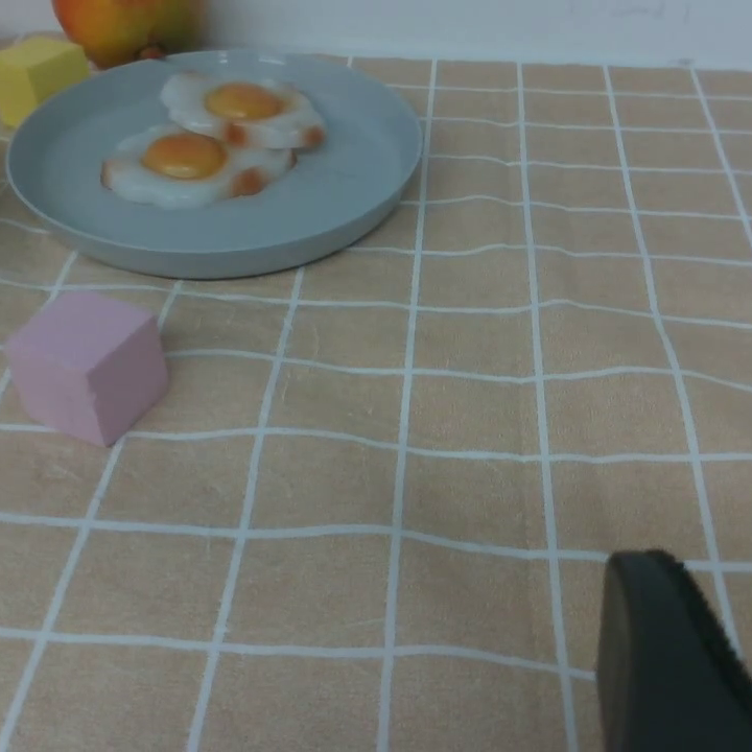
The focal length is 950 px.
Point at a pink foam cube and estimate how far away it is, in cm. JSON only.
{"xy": [88, 366], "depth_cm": 29.6}
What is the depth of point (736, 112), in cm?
50.1
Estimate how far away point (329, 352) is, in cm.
35.4
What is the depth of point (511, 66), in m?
0.54
